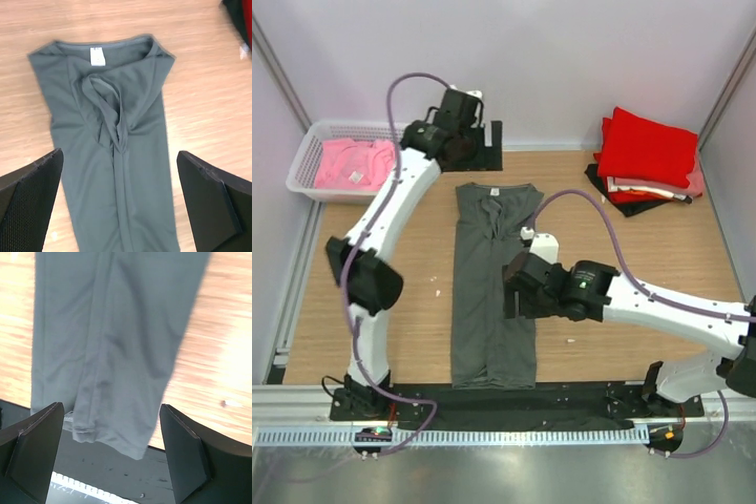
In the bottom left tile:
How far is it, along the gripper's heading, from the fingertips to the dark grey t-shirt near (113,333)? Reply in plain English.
The along-axis distance from the fingertips to the dark grey t-shirt near (113,333) works out to 0.15 metres.
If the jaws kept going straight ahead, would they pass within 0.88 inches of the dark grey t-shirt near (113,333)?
nope
